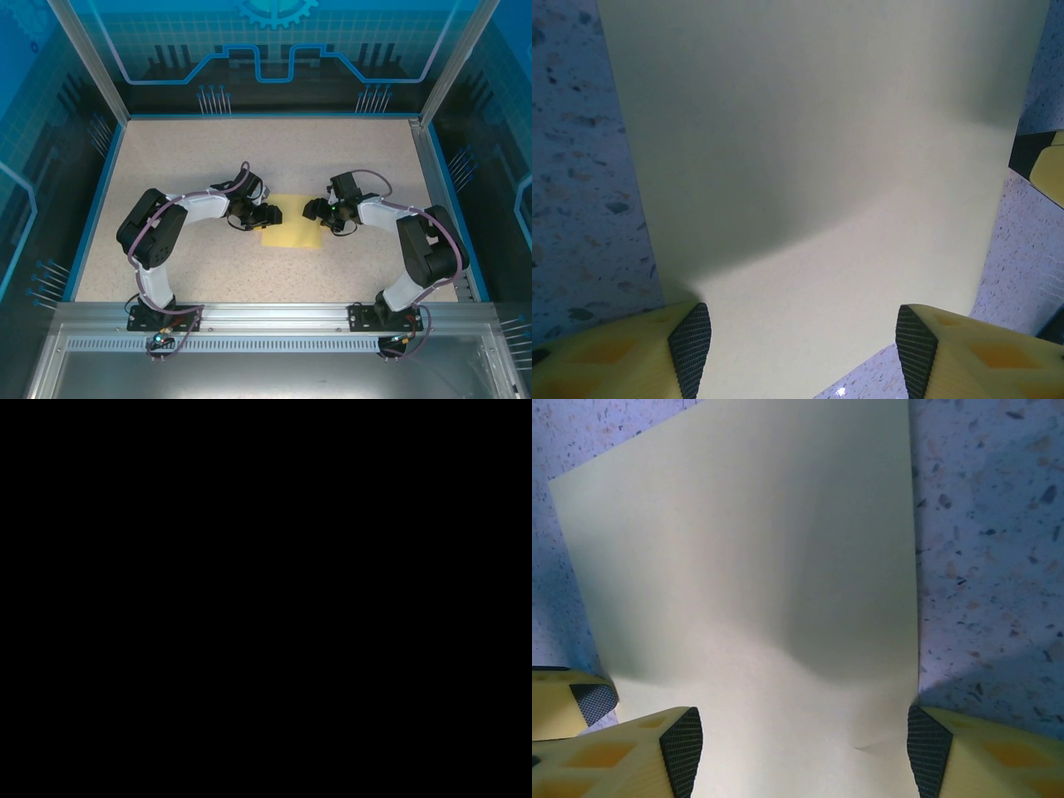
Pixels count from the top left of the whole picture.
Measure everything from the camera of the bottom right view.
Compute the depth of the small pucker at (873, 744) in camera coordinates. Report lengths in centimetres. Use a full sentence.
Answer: From the viewpoint of this photo, the small pucker at (873, 744) is 10.2 centimetres away.
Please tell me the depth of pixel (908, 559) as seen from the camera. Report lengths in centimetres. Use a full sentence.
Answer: In camera coordinates, pixel (908, 559) has a depth of 8.1 centimetres.
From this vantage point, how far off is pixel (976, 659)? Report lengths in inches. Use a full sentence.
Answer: Along the camera's viewing axis, pixel (976, 659) is 3.1 inches out.
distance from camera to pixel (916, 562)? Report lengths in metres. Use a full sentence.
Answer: From the lens, pixel (916, 562) is about 0.080 metres away.
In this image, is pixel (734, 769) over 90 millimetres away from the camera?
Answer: yes
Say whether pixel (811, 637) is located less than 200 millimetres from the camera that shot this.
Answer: yes
